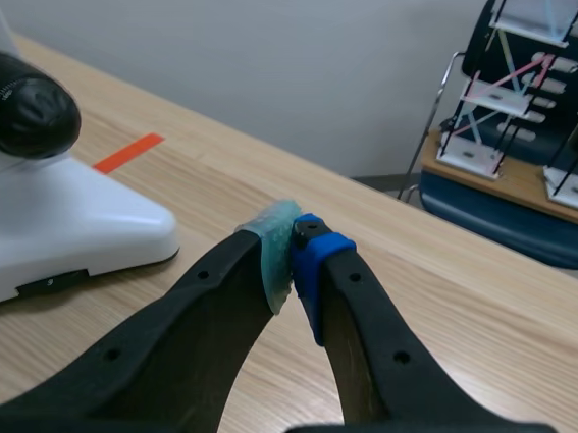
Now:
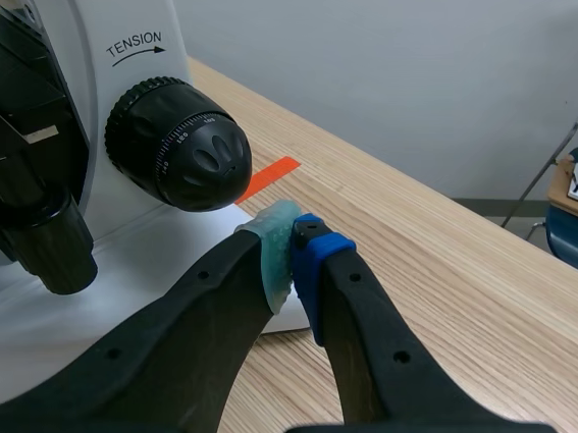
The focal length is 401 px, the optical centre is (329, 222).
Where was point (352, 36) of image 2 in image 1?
[229, 28]
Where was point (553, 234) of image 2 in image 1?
[424, 194]
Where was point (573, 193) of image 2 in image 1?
[439, 157]
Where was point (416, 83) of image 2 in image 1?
[298, 70]
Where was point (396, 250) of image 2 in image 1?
[248, 199]
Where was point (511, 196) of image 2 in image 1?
[399, 170]
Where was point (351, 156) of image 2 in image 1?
[212, 129]
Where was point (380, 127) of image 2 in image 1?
[271, 115]
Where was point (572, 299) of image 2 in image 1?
[391, 221]
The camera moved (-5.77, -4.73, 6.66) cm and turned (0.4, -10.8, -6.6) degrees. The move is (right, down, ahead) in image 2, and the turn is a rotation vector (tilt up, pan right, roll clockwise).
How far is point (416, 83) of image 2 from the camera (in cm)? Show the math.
Same point in image 1: (298, 70)
Lens distortion: small
Corrected for the turn = (298, 70) rotated by (-0.4, 10.8, 6.6) degrees = (391, 74)
Parallax in x = 391 - 416 = -25 px
Pixels from centre = 391 - 329 = 62 px
Depth = (focal length * move right - pixels from centre * move ahead) / parallax = (401 * (-5.77) - 62 * 6.66) / (-25) = (-2313.77 - 412.92) / (-25) = -2726.69 / (-25) = 109.1 cm
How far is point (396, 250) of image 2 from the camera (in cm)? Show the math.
Same point in image 1: (248, 199)
Lens distortion: small
Corrected for the turn = (248, 199) rotated by (-0.4, 10.8, 6.6) degrees = (327, 198)
Parallax in x = 327 - 396 = -69 px
Pixels from centre = 327 - 329 = -2 px
Depth = (focal length * move right - pixels from centre * move ahead) / parallax = (401 * (-5.77) - (-2) * 6.66) / (-69) = (-2313.77 - (-13.32)) / (-69) = -2300.45 / (-69) = 33.3 cm
